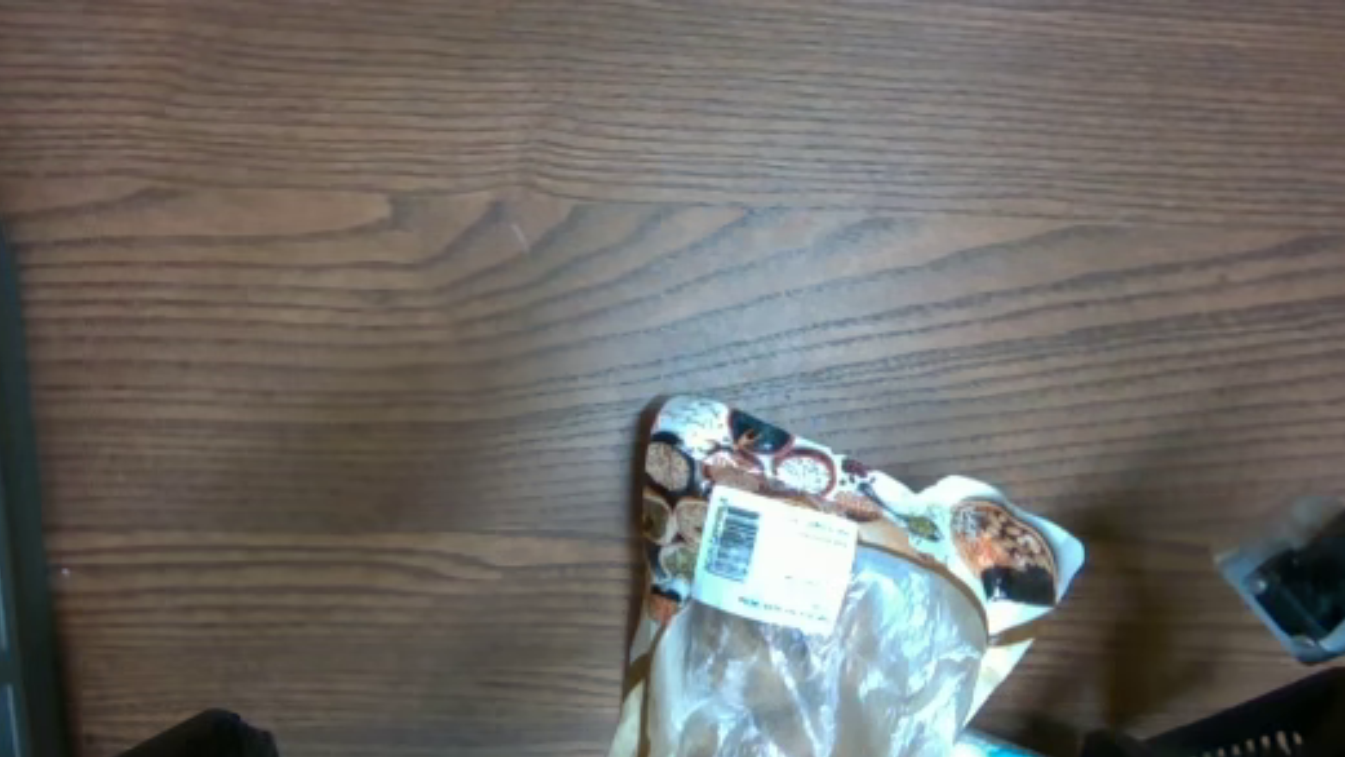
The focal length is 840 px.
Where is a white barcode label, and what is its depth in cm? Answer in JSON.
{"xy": [778, 546], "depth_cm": 27.1}
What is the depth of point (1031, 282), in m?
0.33
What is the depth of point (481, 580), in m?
0.31
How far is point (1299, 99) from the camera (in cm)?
33.3
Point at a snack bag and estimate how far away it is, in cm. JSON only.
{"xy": [842, 585], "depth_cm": 27.0}
